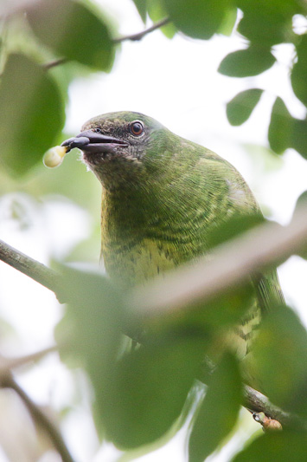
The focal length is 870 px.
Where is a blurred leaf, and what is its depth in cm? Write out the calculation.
Pixel: (148, 389)
Edge pixels: (106, 437), (193, 336)
Span in pixels = sqrt((193 - 106)**2 + (437 - 336)**2) = 133 px
True span ~ 3.6 cm
Distance = focal length * true span / span in pixels = 870 * 3.6 / 133 = 23.5 cm
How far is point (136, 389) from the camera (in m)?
0.23
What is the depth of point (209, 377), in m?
0.24
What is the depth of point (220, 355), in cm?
25.1
